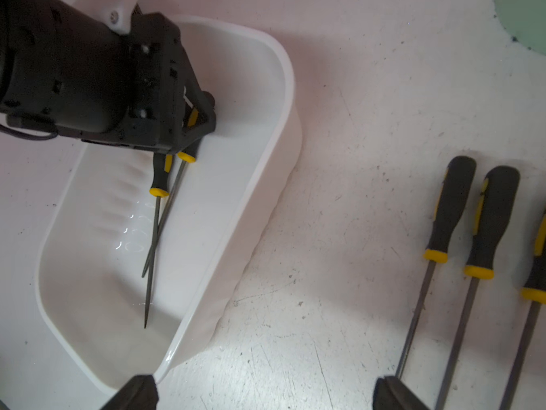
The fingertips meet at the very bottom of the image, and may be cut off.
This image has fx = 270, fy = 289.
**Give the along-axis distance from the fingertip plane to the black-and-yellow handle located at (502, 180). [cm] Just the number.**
9.3

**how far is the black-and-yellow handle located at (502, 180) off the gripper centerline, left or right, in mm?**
right: 133

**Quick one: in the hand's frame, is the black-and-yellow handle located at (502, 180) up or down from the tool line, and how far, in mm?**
up: 46

